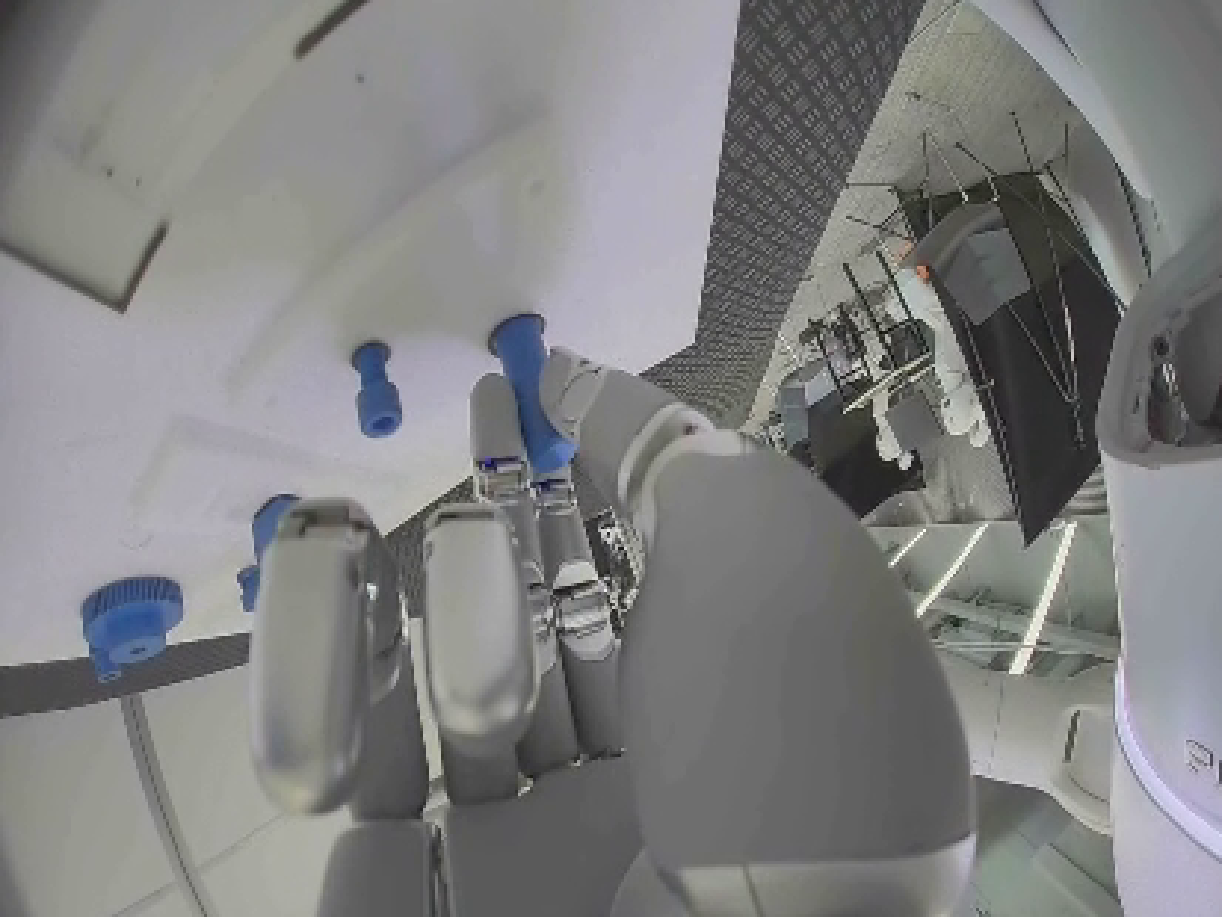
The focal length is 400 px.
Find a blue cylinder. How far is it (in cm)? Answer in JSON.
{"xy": [380, 403], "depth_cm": 9.0}
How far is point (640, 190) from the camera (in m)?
0.107
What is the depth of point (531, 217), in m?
0.093
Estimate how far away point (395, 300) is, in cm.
8.7
